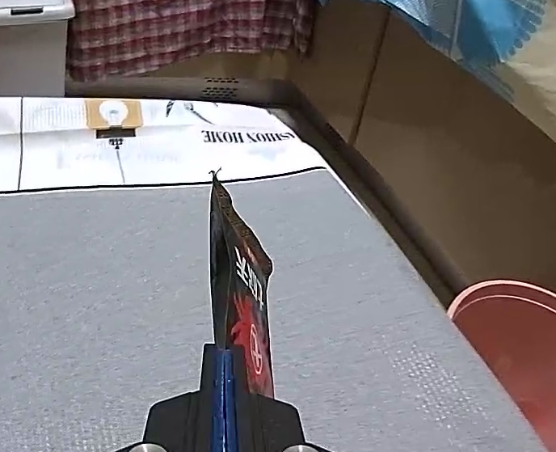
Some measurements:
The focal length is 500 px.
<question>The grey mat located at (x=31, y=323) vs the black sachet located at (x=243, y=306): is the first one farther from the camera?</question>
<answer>Yes</answer>
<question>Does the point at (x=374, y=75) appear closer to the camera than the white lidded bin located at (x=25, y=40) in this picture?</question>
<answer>No</answer>
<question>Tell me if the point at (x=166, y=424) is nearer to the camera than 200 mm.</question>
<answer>Yes</answer>
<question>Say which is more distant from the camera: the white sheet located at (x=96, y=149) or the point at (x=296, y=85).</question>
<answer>The farther one is the point at (x=296, y=85).</answer>
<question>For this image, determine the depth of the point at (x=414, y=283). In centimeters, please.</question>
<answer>Roughly 38.5 cm from the viewpoint.</answer>
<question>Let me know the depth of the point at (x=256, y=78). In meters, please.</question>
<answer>Depth: 1.363 m.</answer>
